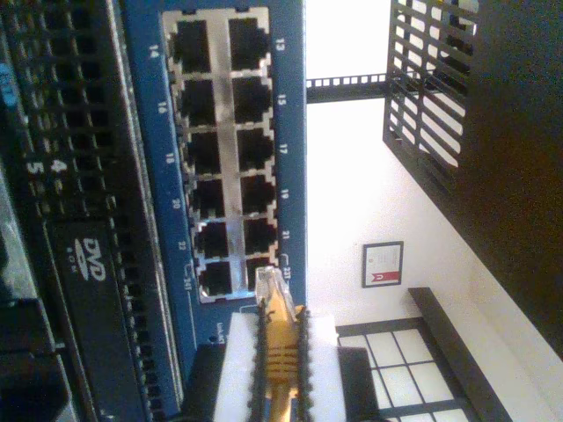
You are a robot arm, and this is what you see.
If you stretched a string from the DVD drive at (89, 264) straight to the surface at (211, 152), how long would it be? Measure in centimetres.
4.5 centimetres
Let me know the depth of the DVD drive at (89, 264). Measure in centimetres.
14.5 centimetres
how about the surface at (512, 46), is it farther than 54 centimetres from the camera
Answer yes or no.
No
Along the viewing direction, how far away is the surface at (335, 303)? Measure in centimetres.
569.9 centimetres
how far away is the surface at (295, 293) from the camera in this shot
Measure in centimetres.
17.5 centimetres
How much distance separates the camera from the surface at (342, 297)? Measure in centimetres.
564.1 centimetres
